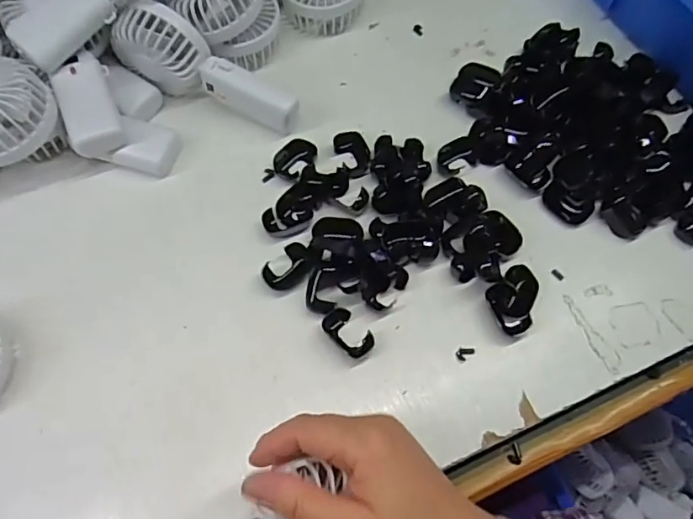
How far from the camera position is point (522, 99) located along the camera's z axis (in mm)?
499

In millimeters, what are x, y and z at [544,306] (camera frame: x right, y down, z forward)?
(162, 39, 435)

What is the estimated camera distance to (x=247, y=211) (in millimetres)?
464

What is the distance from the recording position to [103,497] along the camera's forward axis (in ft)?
1.188

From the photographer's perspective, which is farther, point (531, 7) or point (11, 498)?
point (531, 7)

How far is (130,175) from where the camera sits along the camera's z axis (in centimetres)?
47.1

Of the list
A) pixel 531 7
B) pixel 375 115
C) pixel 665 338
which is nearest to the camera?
pixel 665 338

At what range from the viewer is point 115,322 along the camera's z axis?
1.375 feet

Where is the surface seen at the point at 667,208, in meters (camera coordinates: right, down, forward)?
(0.280, -0.044, 0.466)

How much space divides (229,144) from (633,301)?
1.264 ft

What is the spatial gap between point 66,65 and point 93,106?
0.044 metres

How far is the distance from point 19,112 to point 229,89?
0.172m

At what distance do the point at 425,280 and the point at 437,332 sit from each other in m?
0.045

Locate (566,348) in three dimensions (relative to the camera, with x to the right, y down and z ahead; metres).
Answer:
(0.174, 0.070, 0.420)

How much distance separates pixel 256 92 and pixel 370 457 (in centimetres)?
34.2

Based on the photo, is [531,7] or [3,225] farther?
[531,7]

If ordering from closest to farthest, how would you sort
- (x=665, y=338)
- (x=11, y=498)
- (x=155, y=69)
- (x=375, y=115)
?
(x=11, y=498) → (x=665, y=338) → (x=155, y=69) → (x=375, y=115)

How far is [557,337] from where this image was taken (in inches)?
16.69

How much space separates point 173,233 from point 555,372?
0.335m

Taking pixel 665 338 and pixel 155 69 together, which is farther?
pixel 155 69

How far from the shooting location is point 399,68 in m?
0.552

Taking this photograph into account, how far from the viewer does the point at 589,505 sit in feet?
2.616

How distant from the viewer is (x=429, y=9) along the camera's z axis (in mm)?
593
